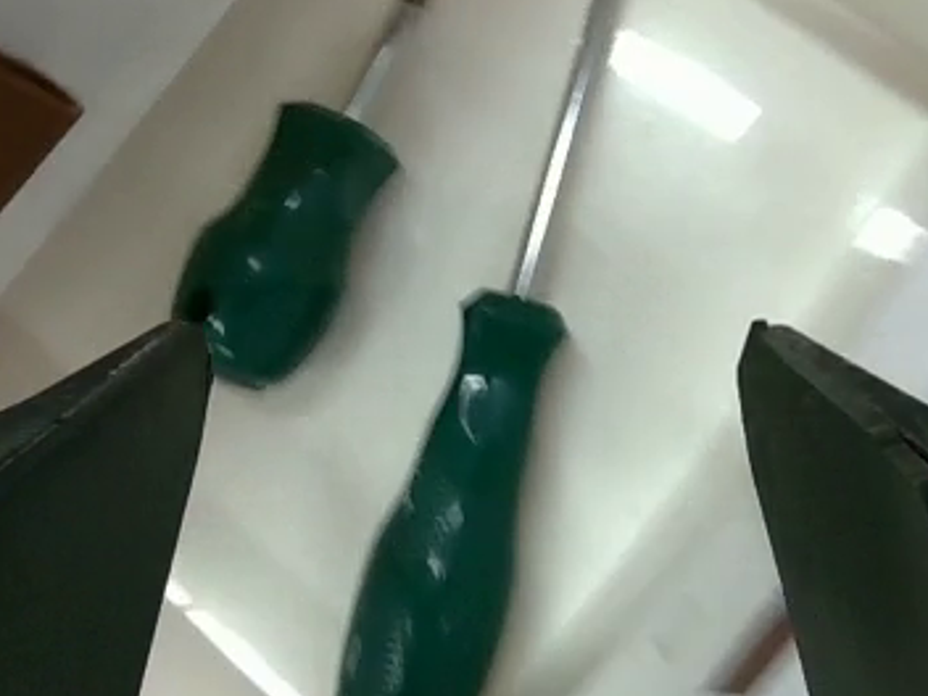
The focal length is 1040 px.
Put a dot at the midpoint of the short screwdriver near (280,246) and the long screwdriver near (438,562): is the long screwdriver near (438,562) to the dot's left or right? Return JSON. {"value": "right"}
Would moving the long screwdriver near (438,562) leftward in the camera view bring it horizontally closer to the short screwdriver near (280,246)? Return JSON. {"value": "yes"}
